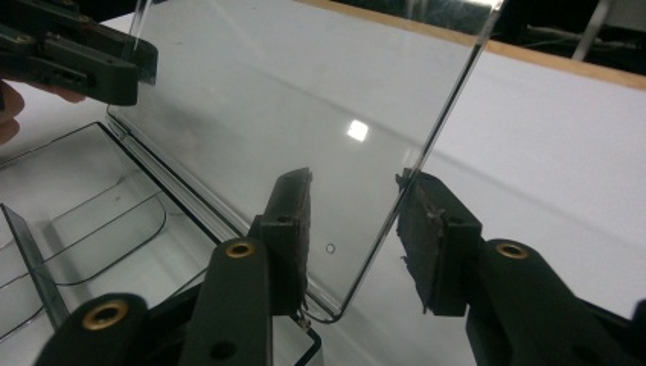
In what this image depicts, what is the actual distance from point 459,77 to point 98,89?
0.558ft

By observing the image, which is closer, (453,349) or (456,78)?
(456,78)

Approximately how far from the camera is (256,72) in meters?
0.14

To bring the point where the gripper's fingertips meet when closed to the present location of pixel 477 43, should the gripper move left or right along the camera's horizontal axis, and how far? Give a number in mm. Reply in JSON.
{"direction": "right", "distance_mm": 31}

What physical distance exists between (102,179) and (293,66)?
154 millimetres

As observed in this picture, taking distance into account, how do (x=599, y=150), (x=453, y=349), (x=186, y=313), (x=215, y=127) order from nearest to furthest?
1. (x=186, y=313)
2. (x=453, y=349)
3. (x=215, y=127)
4. (x=599, y=150)

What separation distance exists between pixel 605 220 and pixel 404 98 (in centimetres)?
15.7

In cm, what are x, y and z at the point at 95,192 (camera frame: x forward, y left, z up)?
(20.6, 14.2, -0.6)

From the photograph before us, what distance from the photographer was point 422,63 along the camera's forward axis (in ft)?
0.30

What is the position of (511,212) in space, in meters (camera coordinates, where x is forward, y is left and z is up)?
(0.182, -0.104, -0.017)

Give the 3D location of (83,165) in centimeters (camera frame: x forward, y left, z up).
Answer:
(19.2, 13.9, 1.0)

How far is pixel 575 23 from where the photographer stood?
164.9cm

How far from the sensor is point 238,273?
0.208ft

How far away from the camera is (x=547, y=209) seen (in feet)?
0.60

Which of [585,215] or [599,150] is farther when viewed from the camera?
[599,150]

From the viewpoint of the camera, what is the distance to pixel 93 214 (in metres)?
0.20

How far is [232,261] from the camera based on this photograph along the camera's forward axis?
67 mm

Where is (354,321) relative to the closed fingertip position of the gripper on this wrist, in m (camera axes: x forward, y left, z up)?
(0.033, -0.005, -0.054)

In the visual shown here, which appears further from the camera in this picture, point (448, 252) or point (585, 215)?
point (585, 215)

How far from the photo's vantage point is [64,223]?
19.3 cm

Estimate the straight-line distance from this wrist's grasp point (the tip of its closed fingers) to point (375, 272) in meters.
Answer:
0.06

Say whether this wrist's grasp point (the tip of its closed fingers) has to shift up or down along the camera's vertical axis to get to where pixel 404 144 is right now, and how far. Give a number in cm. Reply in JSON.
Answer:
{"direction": "up", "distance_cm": 1.7}

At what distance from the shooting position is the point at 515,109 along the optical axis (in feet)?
0.82

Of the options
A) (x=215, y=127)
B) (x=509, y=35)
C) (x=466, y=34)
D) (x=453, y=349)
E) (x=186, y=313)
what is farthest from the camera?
(x=509, y=35)

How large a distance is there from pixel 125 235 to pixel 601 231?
245 millimetres

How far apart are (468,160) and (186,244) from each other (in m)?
0.18

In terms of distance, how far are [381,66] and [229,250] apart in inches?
2.65
